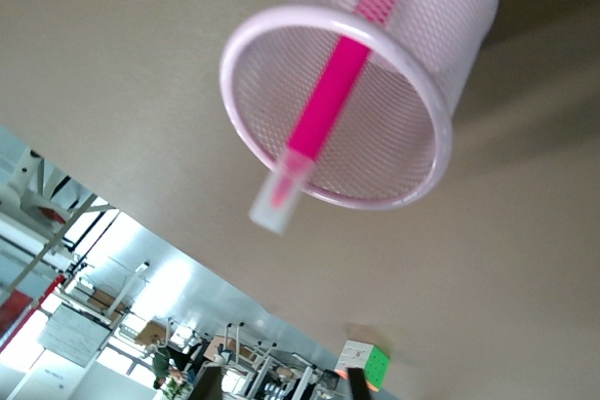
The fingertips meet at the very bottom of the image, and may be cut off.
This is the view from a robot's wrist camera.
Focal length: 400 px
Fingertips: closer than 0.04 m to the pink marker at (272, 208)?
No.
